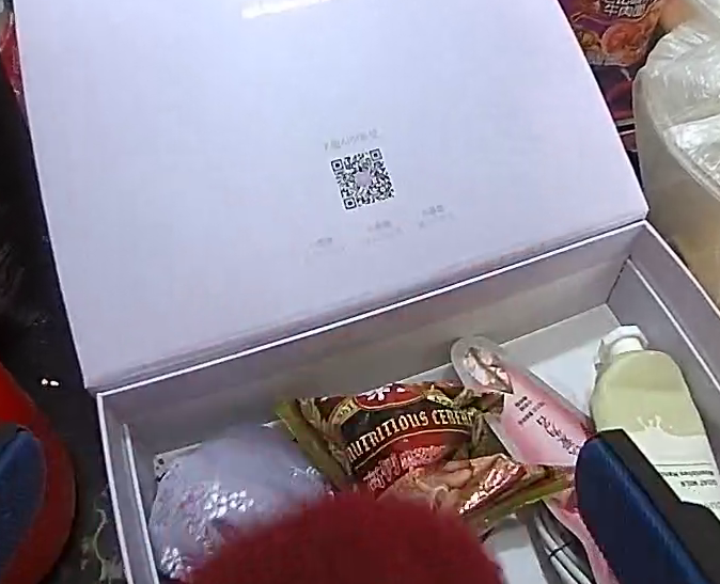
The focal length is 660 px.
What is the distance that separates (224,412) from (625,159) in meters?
0.187

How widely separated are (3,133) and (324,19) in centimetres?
13.7

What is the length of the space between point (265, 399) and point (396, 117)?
11.5 cm

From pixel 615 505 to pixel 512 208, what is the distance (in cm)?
15.5

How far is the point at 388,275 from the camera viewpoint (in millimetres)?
227

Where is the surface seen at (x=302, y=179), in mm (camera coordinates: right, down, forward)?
(-20, -39, 227)

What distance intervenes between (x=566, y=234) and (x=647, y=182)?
0.065 m

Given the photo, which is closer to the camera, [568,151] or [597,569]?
[597,569]

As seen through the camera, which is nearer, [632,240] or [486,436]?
[486,436]

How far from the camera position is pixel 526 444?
230 millimetres

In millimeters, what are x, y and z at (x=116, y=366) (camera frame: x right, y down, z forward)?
(-81, 26, 208)

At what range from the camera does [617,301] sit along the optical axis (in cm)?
28.2

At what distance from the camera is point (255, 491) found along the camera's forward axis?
20.1 cm

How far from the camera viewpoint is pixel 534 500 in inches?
8.39

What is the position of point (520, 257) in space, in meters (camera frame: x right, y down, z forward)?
(0.059, -0.012, 0.237)

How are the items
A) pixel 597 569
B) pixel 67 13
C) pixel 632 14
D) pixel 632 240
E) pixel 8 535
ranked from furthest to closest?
pixel 632 14 → pixel 632 240 → pixel 67 13 → pixel 597 569 → pixel 8 535

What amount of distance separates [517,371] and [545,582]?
0.085m

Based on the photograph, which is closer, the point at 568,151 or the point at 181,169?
the point at 181,169

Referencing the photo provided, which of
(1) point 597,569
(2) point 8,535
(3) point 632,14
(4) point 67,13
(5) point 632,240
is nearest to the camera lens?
(2) point 8,535

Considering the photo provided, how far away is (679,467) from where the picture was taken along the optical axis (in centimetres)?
21.5

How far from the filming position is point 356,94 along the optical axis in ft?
0.771

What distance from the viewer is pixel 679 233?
0.847 feet

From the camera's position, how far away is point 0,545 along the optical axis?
8.8 cm
